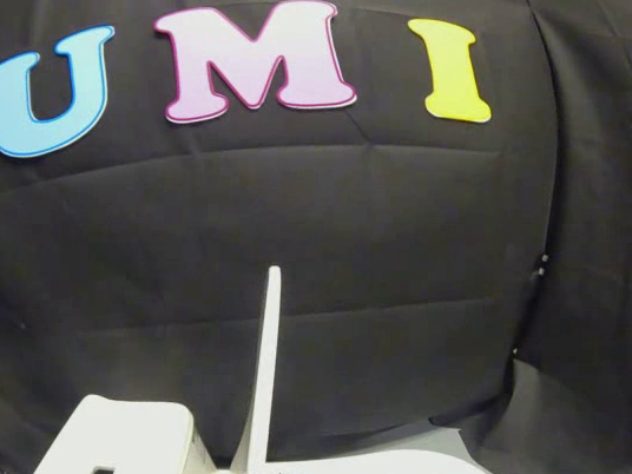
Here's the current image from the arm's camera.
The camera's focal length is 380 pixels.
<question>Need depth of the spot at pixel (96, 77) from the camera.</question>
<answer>62.8 cm</answer>
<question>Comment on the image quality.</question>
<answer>The image is fairly well lit but a little soft, with the white parts at the bottom looking very bright.</answer>
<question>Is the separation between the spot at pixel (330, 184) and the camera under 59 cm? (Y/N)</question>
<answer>N</answer>
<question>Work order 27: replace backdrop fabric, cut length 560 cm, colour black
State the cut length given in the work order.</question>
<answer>560 cm</answer>
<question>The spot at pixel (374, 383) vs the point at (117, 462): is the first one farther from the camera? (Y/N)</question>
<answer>Y</answer>
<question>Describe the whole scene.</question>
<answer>A wrinkled black cloth fills the background, with a blue U, a pinkish-purple M and a yellow I fixed along its top. At the bottom, smooth white parts, probably belonging to the gripper, stick up into view, including a thin upright piece. A small patch of grey surface shows near the lower edge of the cloth.</answer>
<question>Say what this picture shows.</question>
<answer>Colourful cut-out letters hang on a dark cloth backdrop, with white gripper-like parts at the bottom of the view.</answer>
